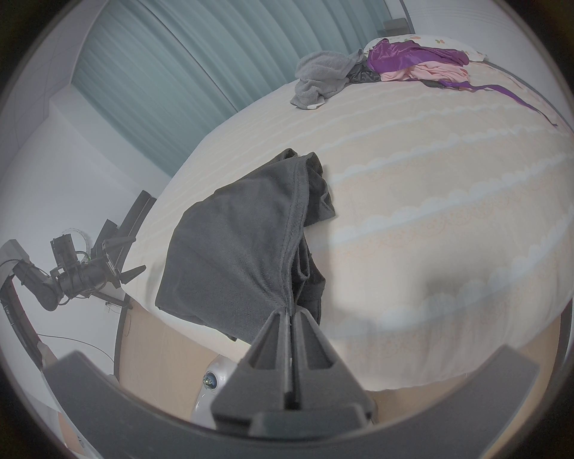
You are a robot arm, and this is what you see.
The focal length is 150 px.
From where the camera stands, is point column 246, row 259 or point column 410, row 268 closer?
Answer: point column 410, row 268
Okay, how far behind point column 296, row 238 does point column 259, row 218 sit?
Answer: 0.042 m
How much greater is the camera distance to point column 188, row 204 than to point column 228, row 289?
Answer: 0.250 m
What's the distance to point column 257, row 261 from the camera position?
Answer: 0.136 m
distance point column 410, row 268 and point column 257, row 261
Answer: 0.123 m
